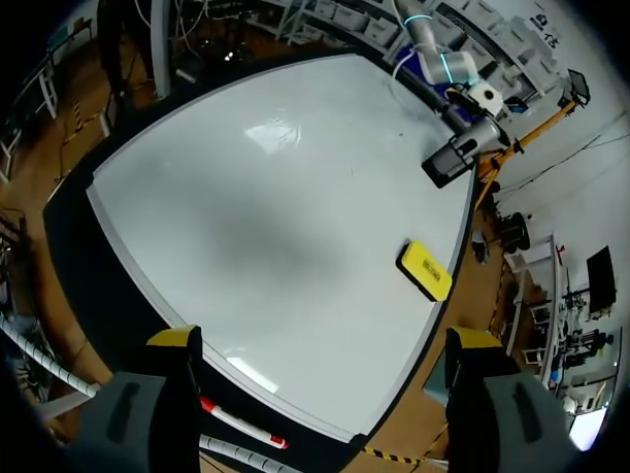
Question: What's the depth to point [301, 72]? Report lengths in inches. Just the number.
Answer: 16.7

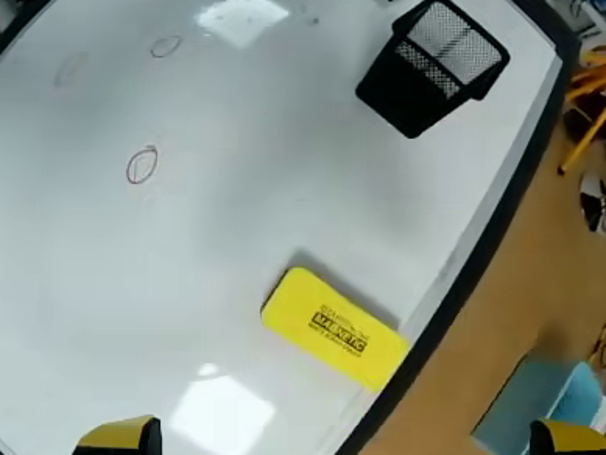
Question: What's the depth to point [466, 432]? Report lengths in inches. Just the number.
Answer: 40.9

